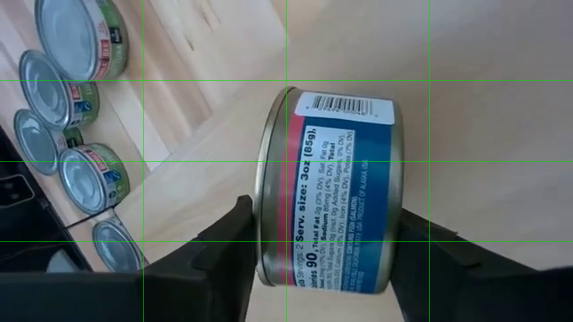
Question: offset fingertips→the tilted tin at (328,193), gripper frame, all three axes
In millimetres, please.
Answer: Right: 0mm; up: 18mm; back: 21mm.

